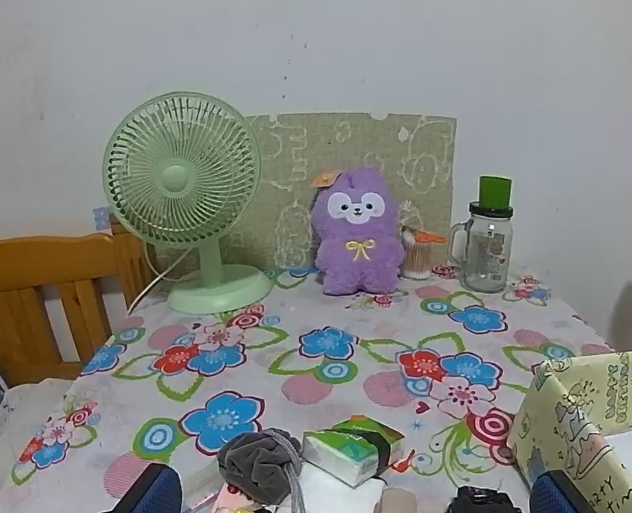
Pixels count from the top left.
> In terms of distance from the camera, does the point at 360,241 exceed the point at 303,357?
Yes.
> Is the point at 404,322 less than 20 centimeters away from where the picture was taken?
No.
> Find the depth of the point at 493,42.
Around 66.1 centimeters.
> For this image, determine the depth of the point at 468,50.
Around 67.0 centimeters.
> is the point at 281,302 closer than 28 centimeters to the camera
No.
